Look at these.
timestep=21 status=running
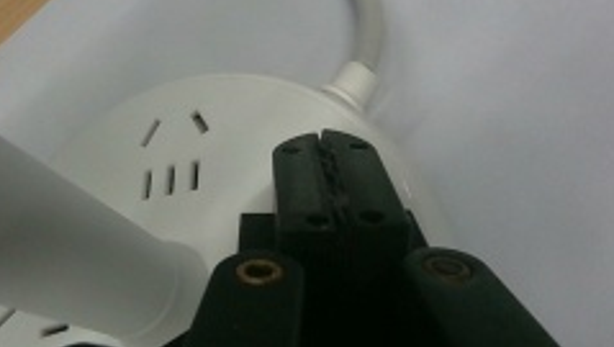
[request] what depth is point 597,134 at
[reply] 13.5 cm
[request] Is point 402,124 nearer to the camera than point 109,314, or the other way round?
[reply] point 109,314
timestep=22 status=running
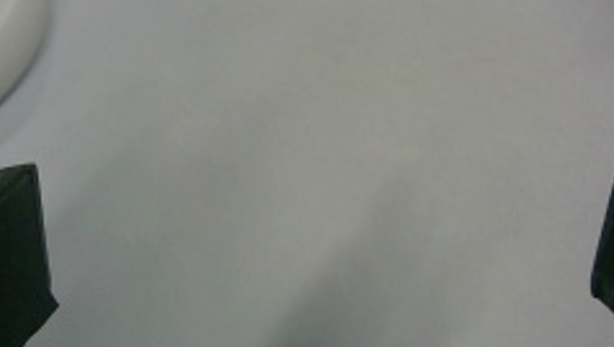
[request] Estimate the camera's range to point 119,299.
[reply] 16.8 cm
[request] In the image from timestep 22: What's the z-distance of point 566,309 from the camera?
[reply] 18.7 cm
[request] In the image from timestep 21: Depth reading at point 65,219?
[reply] 8.0 cm
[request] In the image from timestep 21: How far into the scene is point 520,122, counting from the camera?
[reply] 14.2 cm
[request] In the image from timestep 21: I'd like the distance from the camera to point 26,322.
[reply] 11.4 cm
